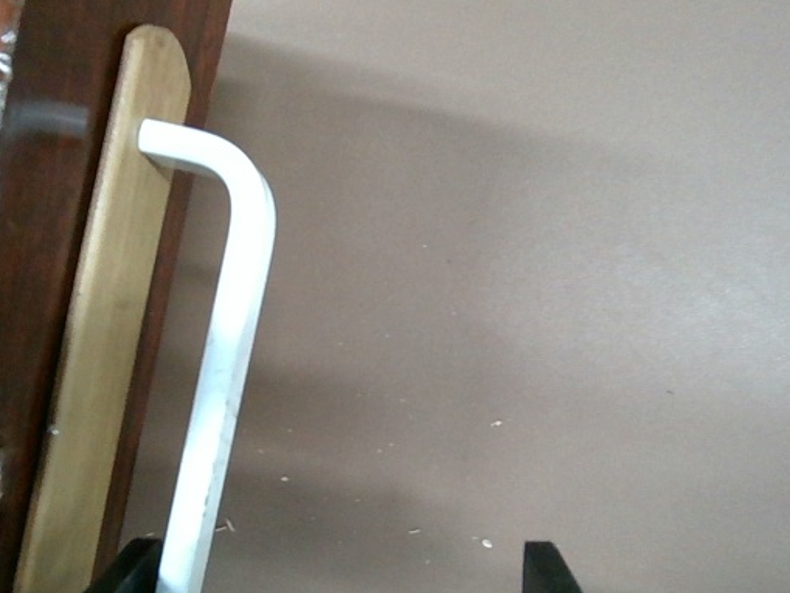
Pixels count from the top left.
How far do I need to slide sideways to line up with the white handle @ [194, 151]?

0.032 metres left

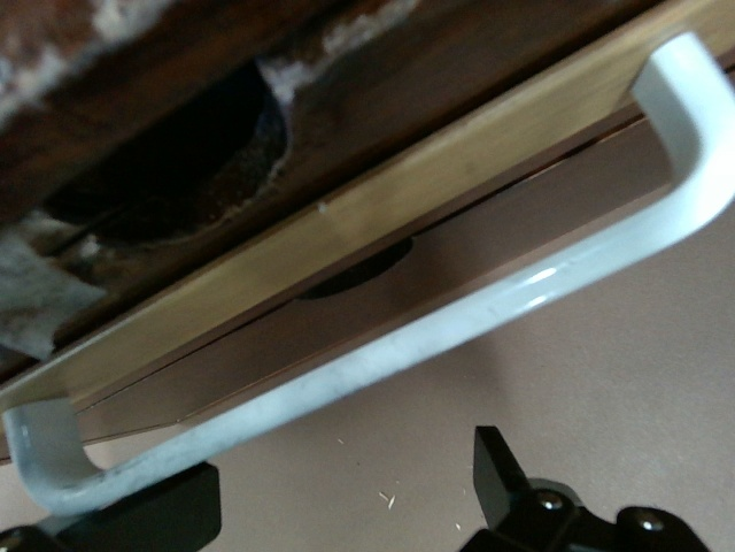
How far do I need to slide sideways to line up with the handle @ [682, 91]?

0.063 metres right

